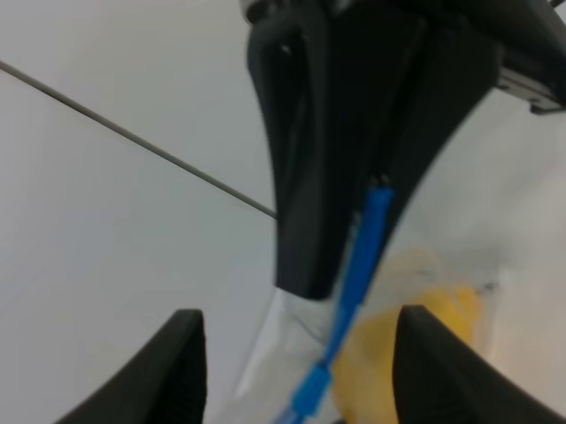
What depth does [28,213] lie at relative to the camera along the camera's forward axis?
37.5 centimetres

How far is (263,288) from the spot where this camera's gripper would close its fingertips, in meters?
0.301

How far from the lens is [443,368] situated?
9.3cm

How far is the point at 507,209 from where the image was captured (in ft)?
1.202

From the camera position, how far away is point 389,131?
144mm

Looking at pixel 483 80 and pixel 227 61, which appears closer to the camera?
pixel 483 80

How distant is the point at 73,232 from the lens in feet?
1.255

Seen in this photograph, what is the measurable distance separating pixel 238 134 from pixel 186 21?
9.3cm

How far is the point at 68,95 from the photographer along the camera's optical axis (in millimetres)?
388

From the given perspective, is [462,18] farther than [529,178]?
No

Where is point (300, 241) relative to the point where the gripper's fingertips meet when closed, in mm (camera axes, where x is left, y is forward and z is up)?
(0, 28, 23)

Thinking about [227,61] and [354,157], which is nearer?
[354,157]

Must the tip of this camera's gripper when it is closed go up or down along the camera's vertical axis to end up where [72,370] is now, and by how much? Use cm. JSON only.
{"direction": "down", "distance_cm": 7.7}

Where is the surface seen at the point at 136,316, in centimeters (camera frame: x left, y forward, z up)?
(11.0, 39.1, -7.3)

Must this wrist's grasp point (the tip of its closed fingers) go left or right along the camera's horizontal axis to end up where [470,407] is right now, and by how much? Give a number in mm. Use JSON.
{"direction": "right", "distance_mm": 24}

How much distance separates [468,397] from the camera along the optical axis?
84mm

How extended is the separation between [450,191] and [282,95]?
0.898ft

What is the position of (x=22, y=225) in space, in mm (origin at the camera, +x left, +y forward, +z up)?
(183, 373, -7)

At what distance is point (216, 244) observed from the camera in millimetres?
413

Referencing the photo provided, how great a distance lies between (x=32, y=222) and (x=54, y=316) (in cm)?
6.7

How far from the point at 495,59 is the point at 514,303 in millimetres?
240

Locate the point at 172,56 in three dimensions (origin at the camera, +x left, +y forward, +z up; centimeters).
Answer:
(8.7, 40.9, 12.1)

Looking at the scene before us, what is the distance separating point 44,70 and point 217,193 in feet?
0.489

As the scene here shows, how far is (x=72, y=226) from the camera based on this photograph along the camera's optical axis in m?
0.383
